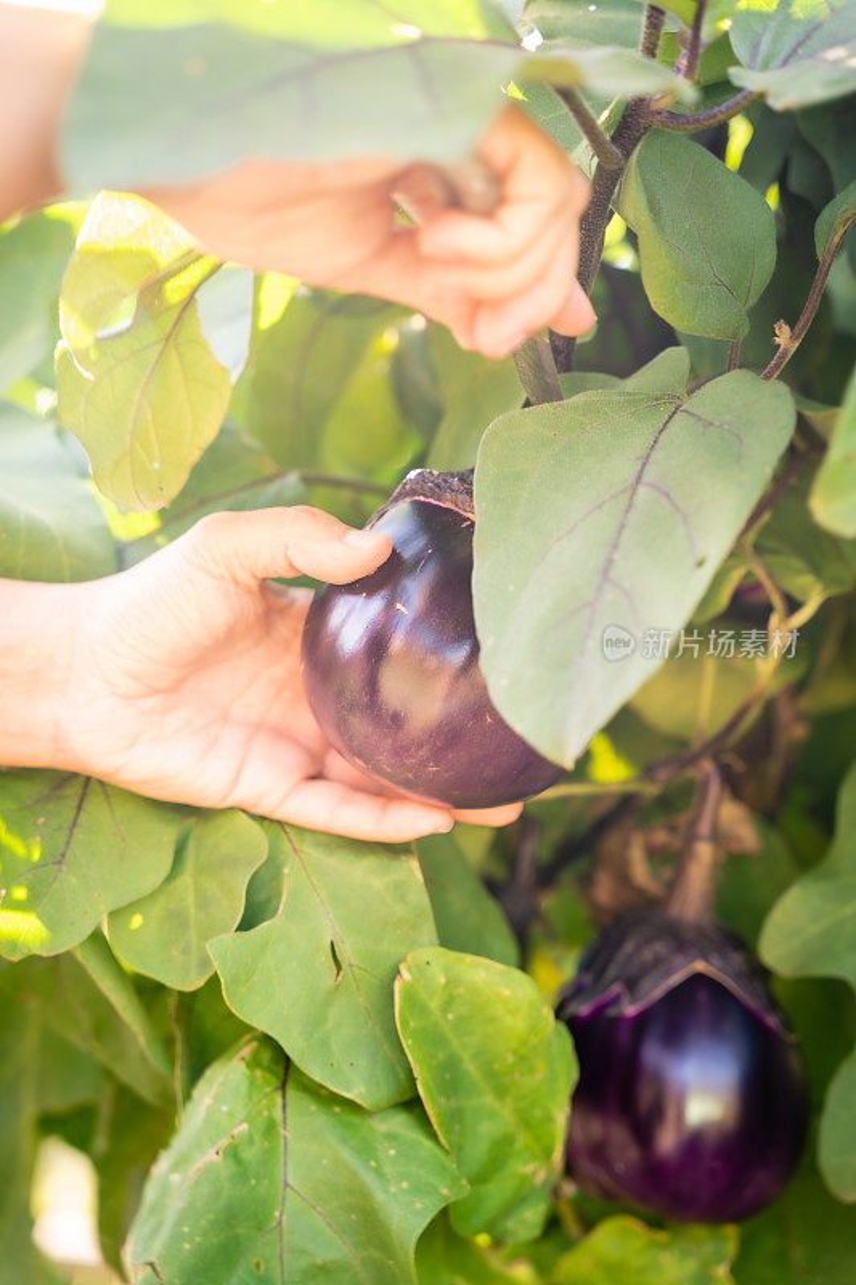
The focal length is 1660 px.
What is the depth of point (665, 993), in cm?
70.6
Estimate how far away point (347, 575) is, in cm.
56.3
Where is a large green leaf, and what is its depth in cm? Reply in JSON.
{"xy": [609, 537], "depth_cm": 47.8}
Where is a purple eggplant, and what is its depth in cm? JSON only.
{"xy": [416, 662], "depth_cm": 54.5}
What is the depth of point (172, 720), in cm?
63.7
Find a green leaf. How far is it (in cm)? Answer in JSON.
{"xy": [278, 93], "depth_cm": 40.6}
